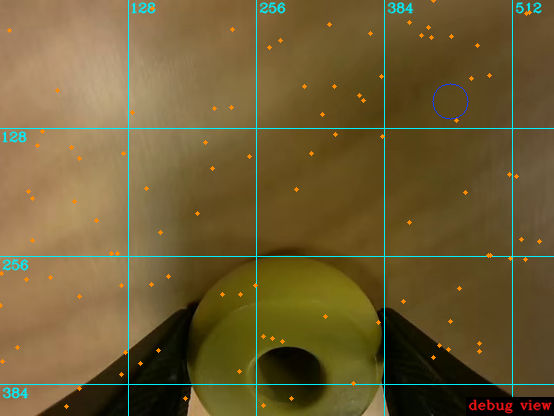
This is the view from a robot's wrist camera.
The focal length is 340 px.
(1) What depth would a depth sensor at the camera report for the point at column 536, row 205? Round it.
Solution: 3 inches
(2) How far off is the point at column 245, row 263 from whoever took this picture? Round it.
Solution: 3 inches
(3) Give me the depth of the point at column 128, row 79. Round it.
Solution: 3 inches
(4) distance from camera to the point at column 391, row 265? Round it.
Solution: 3 inches
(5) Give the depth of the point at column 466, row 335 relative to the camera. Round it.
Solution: 4 inches
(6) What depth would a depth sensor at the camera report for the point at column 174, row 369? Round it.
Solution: 3 inches
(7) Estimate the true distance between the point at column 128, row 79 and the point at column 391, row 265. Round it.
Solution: 3 inches
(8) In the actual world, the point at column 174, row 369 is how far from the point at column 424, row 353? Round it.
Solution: 2 inches
